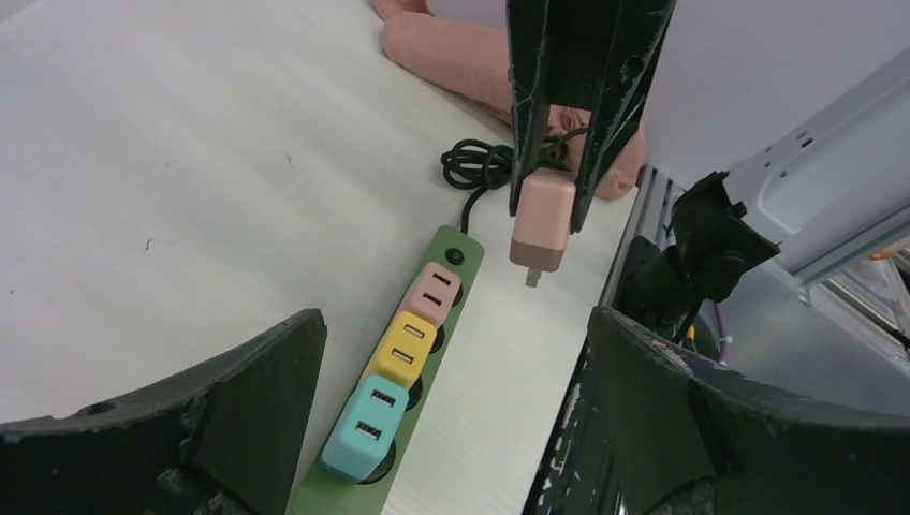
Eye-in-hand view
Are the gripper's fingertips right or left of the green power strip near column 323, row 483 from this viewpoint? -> right
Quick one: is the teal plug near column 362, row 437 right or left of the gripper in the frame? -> left
